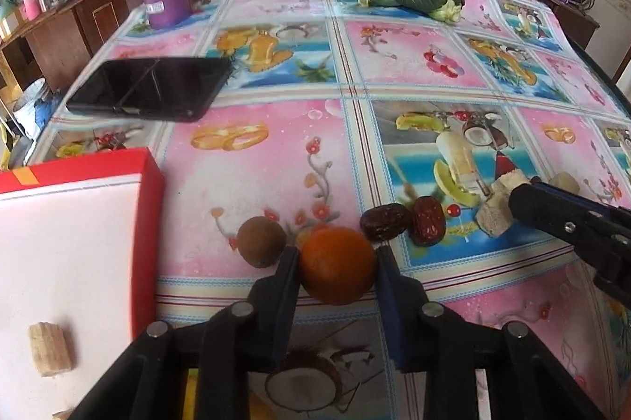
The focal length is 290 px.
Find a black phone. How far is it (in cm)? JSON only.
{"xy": [151, 92], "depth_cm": 18.9}
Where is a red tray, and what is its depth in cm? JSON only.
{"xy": [148, 181], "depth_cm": 12.8}
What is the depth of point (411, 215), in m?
0.142
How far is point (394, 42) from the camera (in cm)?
26.8
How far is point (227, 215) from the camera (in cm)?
14.8
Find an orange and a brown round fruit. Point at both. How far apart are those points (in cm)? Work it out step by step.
Orange: pixel (338, 265), depth ≈ 10.3 cm
Brown round fruit: pixel (262, 242), depth ≈ 12.0 cm
Offset across the image ≈ 3.3 cm
Depth offset = 12.0 - 10.3 = 1.7 cm
Total distance = √(offset across the image² + depth offset²) = √(3.3² + 1.7²) = 3.7 cm
